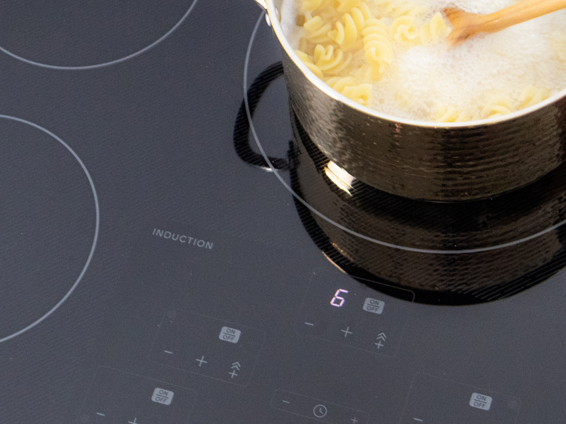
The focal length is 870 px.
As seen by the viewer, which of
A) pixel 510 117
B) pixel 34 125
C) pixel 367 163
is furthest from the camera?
pixel 34 125

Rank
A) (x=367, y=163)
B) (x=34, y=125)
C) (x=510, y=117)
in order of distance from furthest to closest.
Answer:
(x=34, y=125), (x=367, y=163), (x=510, y=117)

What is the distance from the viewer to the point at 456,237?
70cm

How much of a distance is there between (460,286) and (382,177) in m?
0.11

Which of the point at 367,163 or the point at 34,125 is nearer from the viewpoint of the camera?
the point at 367,163

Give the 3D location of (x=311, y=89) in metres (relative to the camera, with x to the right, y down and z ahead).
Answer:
(0.02, -0.08, 0.59)

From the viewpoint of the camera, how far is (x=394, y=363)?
661mm

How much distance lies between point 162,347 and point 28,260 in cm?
14

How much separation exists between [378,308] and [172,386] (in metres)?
0.17

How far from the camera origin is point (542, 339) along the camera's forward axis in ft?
2.18

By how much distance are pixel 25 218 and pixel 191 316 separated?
0.56ft

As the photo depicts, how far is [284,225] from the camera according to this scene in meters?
0.72

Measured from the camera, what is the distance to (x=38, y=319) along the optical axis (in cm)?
70

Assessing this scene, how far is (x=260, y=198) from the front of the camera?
0.73m

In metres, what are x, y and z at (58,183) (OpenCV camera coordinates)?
(-0.19, -0.02, 0.74)

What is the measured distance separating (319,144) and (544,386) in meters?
0.25

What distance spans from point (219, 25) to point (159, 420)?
0.36 meters

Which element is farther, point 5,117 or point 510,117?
point 5,117

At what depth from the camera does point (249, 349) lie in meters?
0.67

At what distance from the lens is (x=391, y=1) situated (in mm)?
720

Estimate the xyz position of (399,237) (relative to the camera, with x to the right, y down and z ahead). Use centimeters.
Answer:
(9, 2, 71)

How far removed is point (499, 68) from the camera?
681 millimetres

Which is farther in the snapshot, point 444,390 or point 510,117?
point 444,390
